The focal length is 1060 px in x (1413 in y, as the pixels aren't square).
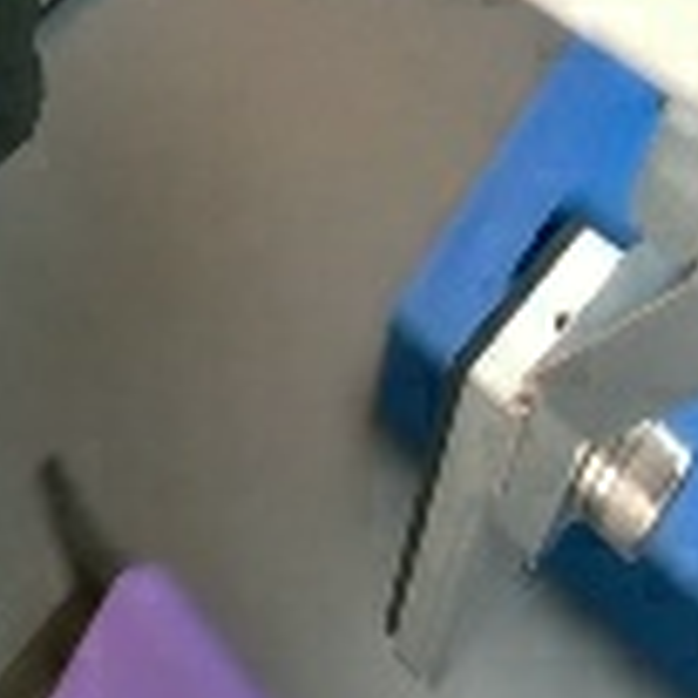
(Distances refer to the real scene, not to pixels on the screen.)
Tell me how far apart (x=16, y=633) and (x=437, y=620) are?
0.231m

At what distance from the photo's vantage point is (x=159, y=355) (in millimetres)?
369

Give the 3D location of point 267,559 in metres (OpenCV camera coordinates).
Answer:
(-0.026, 0.051, 0.344)

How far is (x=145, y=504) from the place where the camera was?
1.141ft

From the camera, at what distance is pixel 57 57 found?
41.5cm

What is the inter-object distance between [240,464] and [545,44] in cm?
17.4

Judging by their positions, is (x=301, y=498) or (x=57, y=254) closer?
(x=301, y=498)

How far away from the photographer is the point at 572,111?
1.175ft

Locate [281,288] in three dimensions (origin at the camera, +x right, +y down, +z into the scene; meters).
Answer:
(-0.025, -0.016, 0.384)

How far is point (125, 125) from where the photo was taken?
405 millimetres

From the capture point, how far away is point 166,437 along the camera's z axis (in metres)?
0.358

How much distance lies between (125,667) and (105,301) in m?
0.148

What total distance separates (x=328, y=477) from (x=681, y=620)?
0.111 metres

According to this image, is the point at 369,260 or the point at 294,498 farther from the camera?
the point at 369,260

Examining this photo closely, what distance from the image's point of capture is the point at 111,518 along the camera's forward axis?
0.345 meters

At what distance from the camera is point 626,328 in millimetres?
105

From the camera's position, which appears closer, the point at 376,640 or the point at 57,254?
the point at 376,640

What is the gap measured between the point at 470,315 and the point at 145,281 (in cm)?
12.0

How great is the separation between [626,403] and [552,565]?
0.243 meters

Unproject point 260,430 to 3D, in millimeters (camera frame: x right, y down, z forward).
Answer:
(-30, 21, 362)

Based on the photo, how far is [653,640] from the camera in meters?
0.329
